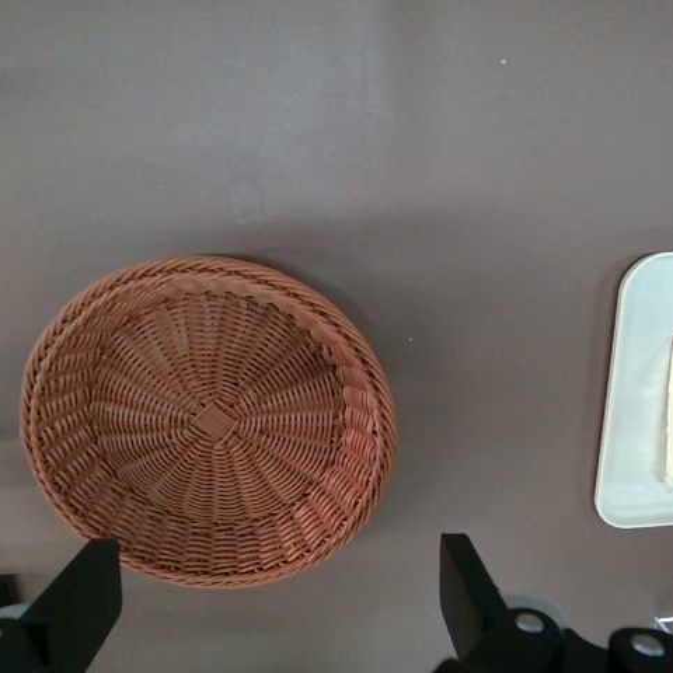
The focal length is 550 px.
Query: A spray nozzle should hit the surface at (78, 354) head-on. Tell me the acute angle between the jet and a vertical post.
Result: About 59°.
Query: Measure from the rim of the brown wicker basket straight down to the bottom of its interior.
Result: About 4.9 centimeters.
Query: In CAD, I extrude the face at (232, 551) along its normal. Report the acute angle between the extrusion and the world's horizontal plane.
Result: About 30°.
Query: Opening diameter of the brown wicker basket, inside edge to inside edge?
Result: About 27.6 centimeters.
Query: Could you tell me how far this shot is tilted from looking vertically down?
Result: About 18°.
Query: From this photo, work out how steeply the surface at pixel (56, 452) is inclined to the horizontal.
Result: About 59°.
